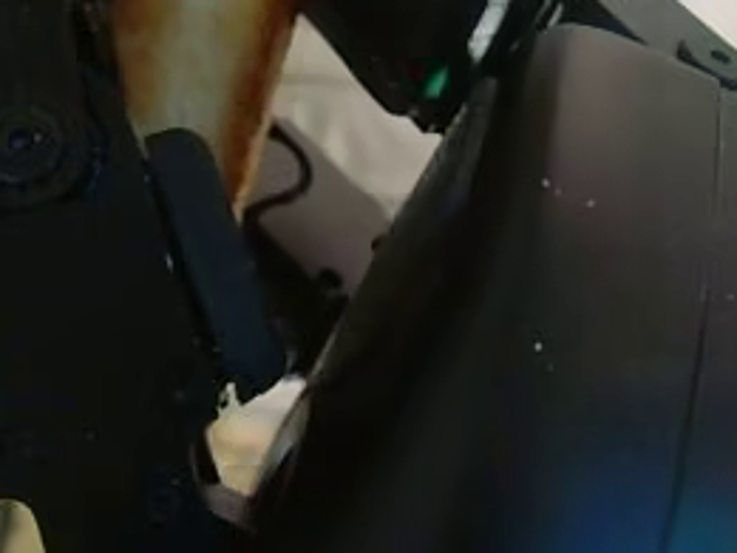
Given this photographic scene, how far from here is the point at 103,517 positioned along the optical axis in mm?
71

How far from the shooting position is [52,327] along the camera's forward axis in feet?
0.233

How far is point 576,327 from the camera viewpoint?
6.5cm

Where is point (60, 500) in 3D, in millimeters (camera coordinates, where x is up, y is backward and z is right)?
(-19, -70, -26)

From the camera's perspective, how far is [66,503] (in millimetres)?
71

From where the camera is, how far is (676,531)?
0.062 meters

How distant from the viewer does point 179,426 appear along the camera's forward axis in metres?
0.073

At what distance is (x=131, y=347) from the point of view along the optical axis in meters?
0.072

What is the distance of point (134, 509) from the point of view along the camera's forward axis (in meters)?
0.072

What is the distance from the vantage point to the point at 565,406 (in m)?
0.063
